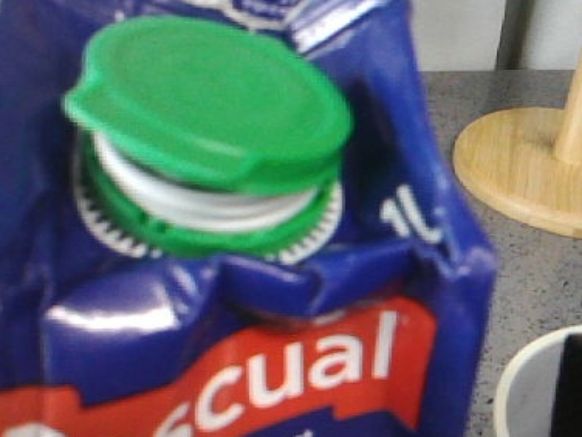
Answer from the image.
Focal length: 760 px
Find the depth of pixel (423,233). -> 0.074m.
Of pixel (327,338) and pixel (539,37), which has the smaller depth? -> Pixel (327,338).
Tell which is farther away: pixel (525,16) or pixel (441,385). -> Pixel (525,16).
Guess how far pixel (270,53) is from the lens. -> 0.082m.
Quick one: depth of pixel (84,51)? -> 0.080m.
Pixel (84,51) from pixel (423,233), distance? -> 0.040m.
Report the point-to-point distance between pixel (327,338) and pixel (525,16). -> 0.525m.
